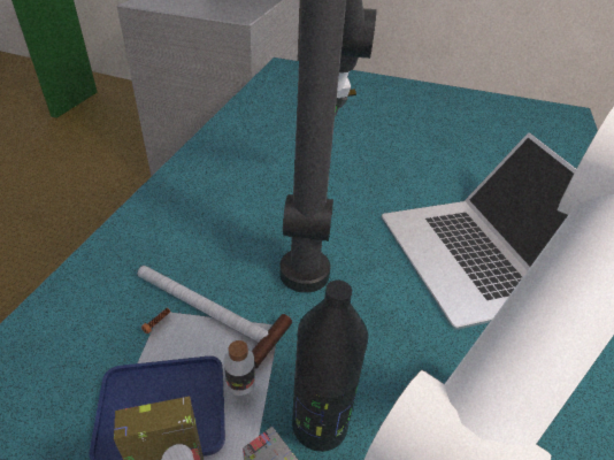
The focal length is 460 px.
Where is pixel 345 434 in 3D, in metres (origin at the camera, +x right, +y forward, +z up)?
(0.058, 0.698, -0.308)

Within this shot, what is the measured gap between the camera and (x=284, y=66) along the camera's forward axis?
1.820m

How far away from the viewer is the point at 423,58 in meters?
2.633

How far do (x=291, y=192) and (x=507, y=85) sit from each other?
1.920m

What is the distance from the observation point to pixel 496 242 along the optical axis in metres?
1.060

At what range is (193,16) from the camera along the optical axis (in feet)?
5.776

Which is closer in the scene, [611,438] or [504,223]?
[611,438]

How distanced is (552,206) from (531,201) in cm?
4.8

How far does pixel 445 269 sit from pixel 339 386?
0.491 metres

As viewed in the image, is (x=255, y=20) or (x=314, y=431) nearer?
(x=314, y=431)

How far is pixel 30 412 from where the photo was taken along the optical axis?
71.3 cm

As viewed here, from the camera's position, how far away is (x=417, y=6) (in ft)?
8.148

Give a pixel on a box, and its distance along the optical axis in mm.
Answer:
(153, 437), 530 mm

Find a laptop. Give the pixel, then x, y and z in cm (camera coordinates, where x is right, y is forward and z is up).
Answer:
[485, 234], at (41.4, 108.0, -0.9)

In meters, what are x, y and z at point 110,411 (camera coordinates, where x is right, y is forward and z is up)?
(-0.307, 0.718, -0.283)

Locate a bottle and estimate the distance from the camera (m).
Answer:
[239, 368], 0.709 m

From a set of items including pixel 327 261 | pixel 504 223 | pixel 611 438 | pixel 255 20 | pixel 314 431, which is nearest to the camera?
pixel 314 431

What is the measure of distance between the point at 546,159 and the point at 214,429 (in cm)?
87.6

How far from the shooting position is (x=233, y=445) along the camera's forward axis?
0.692m

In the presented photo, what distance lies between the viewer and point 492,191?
111.7 cm
